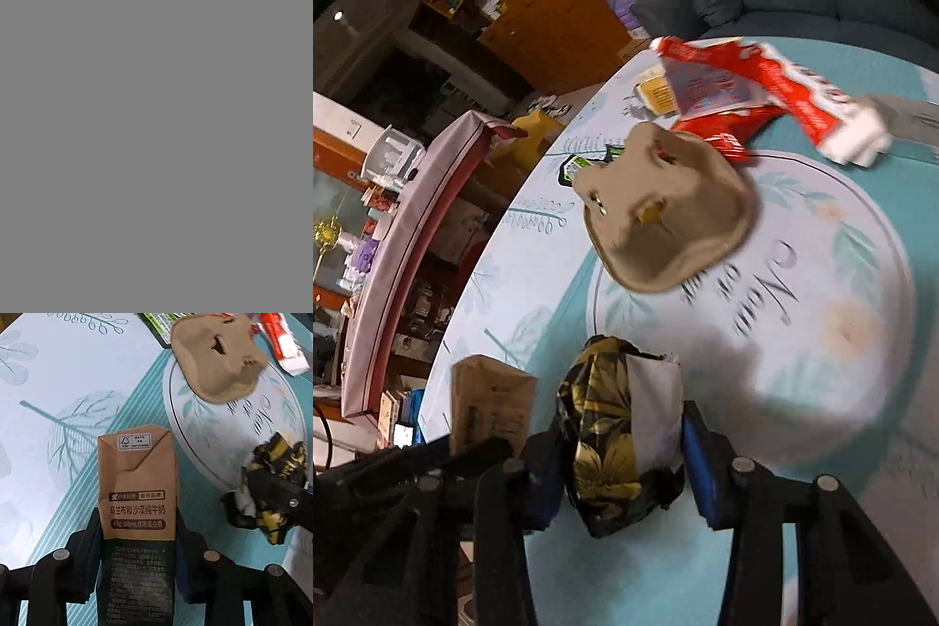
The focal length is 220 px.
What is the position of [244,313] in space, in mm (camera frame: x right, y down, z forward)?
(124, -202, 216)

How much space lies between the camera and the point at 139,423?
0.18m

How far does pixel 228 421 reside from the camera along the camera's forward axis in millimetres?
204

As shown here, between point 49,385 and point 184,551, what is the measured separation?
17.4 centimetres

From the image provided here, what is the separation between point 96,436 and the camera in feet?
0.56

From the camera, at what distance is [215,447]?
0.639 feet

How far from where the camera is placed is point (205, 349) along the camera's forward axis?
161mm

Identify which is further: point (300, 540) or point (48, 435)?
point (300, 540)

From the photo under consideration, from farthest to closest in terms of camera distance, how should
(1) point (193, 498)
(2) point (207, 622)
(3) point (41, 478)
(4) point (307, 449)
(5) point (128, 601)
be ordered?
1. (4) point (307, 449)
2. (1) point (193, 498)
3. (3) point (41, 478)
4. (5) point (128, 601)
5. (2) point (207, 622)

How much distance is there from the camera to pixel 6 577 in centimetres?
5.8

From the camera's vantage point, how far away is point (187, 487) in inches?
7.14

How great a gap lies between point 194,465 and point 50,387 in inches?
5.77

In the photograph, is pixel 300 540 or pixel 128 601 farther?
pixel 300 540

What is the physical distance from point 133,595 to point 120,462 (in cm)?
6.1

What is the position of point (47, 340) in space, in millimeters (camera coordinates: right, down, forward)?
(-110, -134, 175)

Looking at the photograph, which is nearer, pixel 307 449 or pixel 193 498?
pixel 193 498

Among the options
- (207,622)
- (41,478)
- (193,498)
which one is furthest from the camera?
(193,498)

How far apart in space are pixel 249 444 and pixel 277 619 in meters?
0.18

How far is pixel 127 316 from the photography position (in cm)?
20.4

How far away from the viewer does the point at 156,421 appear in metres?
0.19

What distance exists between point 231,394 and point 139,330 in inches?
4.77

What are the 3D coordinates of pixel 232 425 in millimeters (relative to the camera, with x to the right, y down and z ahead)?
(77, -43, 205)

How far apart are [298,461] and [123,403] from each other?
0.480 ft
